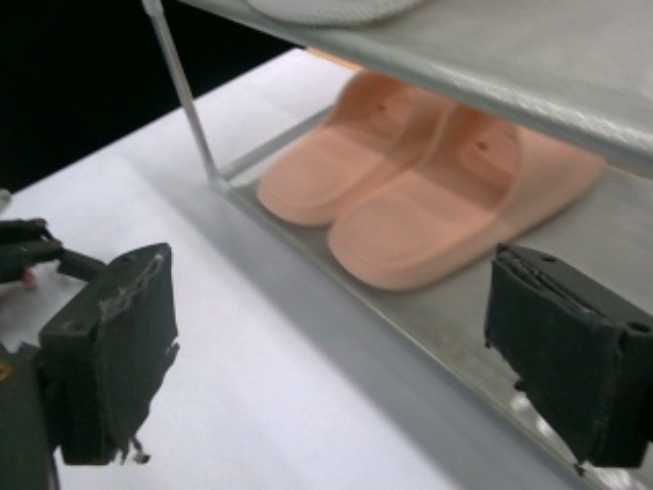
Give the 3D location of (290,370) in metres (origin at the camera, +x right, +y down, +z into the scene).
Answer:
(-0.024, 0.083, 0.294)

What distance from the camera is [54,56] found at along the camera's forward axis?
108.3 centimetres

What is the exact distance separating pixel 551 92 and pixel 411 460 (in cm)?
20.1

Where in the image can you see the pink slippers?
(431,192)

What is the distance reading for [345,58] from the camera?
0.185 m

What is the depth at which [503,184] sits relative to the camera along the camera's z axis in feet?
1.155

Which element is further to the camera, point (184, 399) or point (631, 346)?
point (184, 399)

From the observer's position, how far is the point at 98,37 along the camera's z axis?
3.694 feet

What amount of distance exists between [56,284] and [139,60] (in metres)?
1.055

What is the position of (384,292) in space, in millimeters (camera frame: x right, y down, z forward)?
(41, 35, 324)

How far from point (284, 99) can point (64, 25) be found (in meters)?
0.901

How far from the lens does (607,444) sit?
0.072 m

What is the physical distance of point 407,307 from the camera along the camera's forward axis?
31.4 cm

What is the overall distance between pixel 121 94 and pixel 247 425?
48.56 inches

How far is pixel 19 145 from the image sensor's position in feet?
3.737

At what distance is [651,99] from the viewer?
0.136 meters

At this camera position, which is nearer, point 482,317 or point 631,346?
point 631,346

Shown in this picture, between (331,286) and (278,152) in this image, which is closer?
(331,286)
